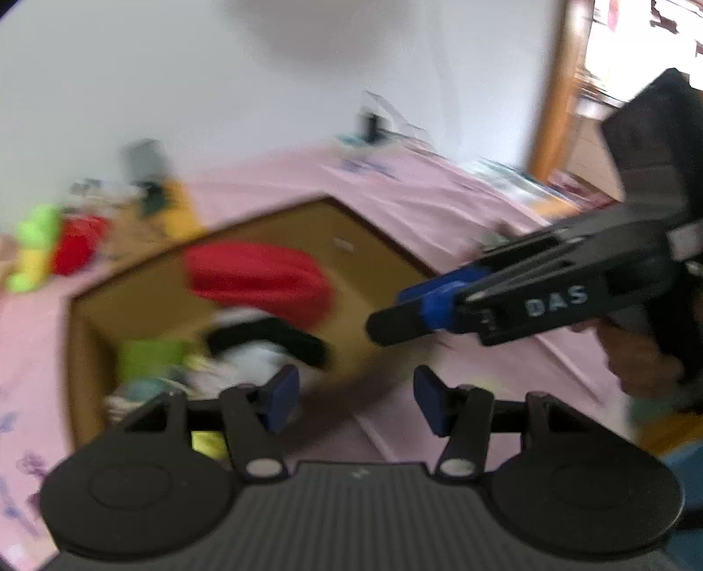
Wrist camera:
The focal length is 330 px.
sensor-to-black-and-white plush @ [263, 340] distance (m)	0.26
sensor-to-open cardboard box @ [374, 236] distance (m)	0.33
sensor-to-red soft toy @ [259, 276] distance (m)	0.29
sensor-to-pixel [291, 159] distance (m)	0.69
sensor-to-pixel [559, 182] distance (m)	1.76
sensor-to-pixel [555, 128] distance (m)	1.30
